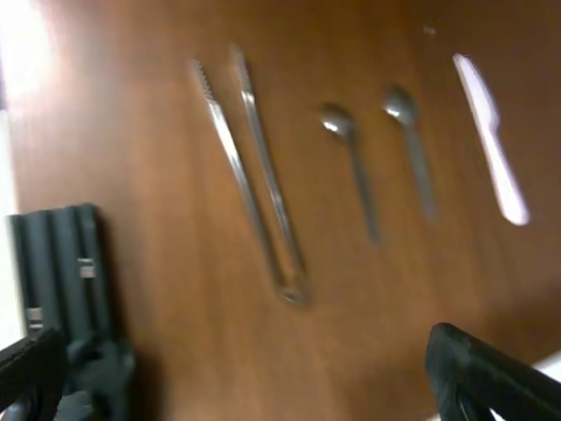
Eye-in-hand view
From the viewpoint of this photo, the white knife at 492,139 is 0.39 m away.
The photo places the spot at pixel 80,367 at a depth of 0.25 m.
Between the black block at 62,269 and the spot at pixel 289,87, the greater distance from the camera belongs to the spot at pixel 289,87.
